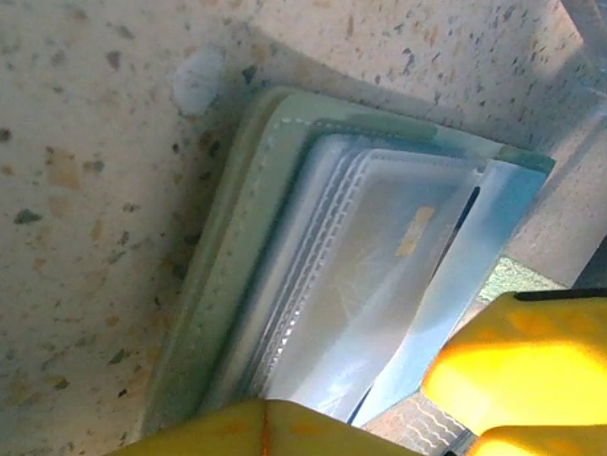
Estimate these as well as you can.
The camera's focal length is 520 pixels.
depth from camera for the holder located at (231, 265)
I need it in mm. About 69 millimeters.
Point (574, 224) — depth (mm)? About 366 millimeters.
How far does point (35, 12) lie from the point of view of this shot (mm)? About 42 millimeters.
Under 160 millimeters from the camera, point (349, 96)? Yes.
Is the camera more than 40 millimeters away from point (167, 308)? Yes.
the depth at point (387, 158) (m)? About 0.082 meters.
